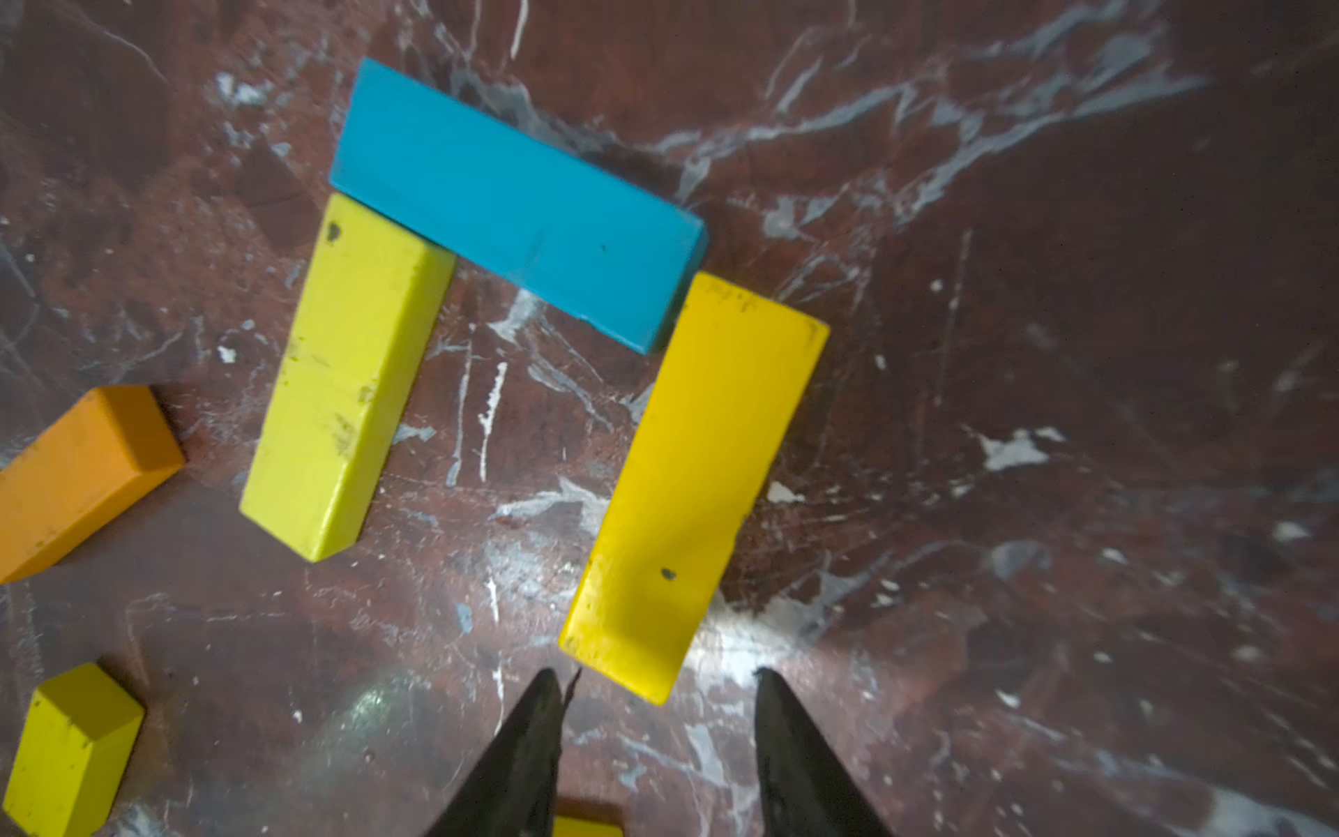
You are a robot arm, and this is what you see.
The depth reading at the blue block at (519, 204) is 10.6 cm.
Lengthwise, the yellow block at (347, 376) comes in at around 8.8 cm.
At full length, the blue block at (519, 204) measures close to 9.2 cm.
